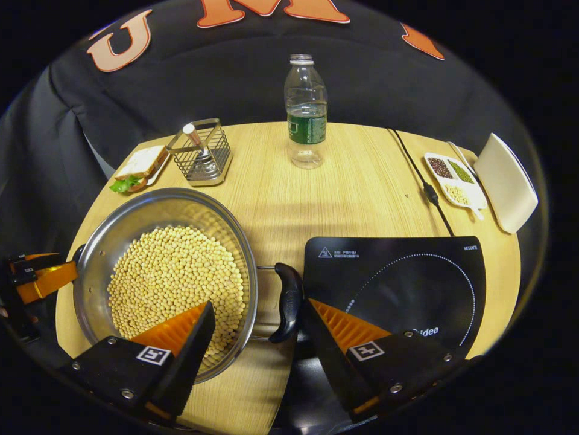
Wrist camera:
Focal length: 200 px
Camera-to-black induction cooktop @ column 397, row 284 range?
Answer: About 15.1 centimetres.
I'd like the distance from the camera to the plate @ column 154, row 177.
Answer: About 29.9 centimetres.
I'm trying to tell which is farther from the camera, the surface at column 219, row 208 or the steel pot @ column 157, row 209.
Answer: The steel pot @ column 157, row 209.
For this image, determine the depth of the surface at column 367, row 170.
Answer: About 29.4 centimetres.
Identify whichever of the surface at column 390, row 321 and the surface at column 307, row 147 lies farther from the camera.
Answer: The surface at column 307, row 147.
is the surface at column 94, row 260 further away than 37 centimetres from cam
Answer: No.
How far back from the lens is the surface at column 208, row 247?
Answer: About 20.4 centimetres.
